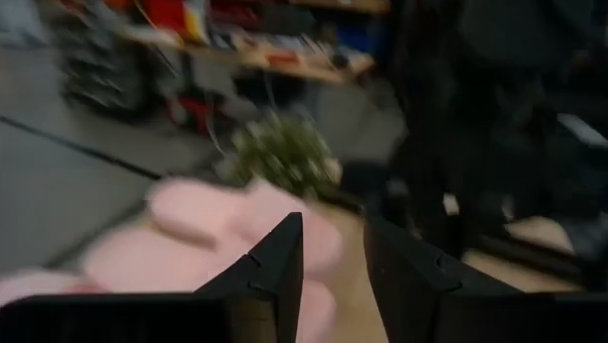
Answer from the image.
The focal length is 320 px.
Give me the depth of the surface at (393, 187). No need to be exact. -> approx. 25 centimeters
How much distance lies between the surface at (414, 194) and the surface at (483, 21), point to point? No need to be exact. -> approx. 12 centimeters
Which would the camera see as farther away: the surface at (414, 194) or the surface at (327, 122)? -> the surface at (327, 122)
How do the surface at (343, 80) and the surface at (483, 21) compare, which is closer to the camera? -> the surface at (483, 21)
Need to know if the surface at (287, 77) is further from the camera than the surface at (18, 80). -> no
